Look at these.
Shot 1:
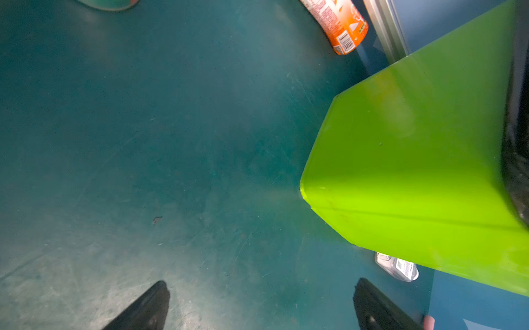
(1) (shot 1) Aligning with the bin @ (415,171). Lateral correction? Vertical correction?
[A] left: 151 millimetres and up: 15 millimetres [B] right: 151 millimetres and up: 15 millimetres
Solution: B
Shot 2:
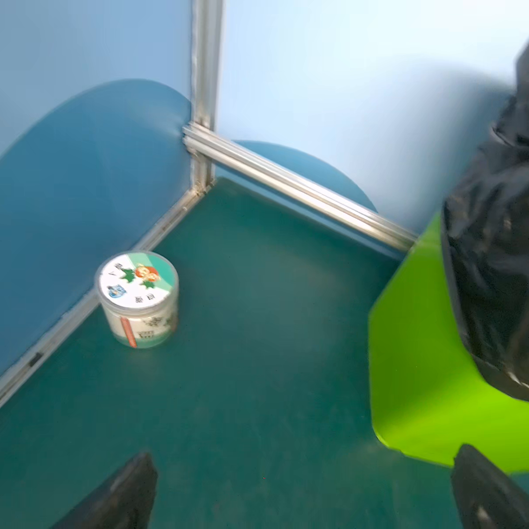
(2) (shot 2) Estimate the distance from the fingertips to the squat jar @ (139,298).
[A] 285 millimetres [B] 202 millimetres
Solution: A
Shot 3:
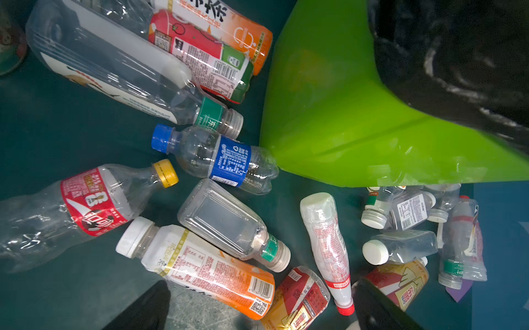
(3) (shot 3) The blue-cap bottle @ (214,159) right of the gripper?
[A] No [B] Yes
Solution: A
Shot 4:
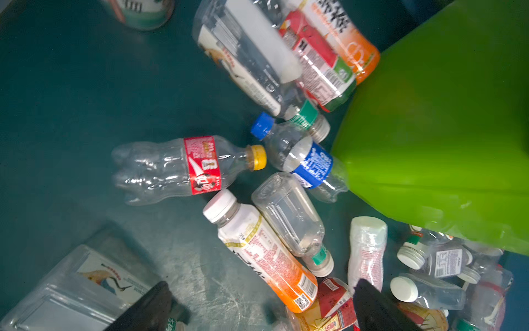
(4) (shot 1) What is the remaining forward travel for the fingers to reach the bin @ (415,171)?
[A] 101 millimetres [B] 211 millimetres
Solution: A
